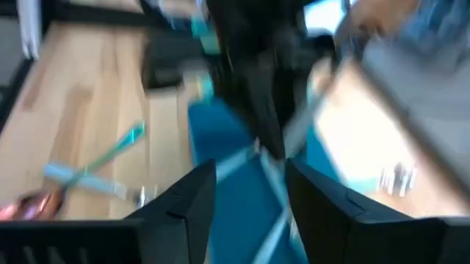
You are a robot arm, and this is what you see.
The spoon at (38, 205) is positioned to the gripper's left.
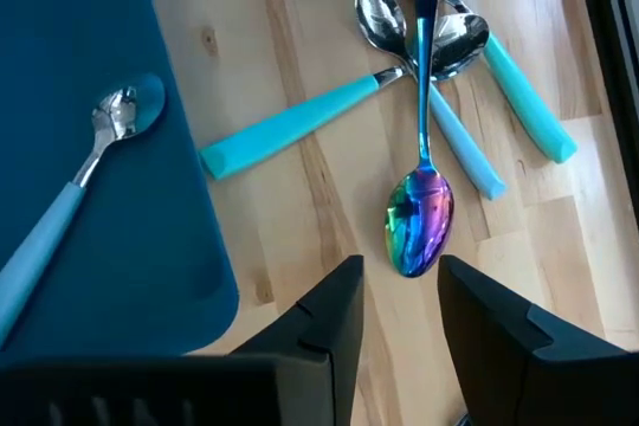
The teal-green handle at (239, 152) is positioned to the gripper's left.
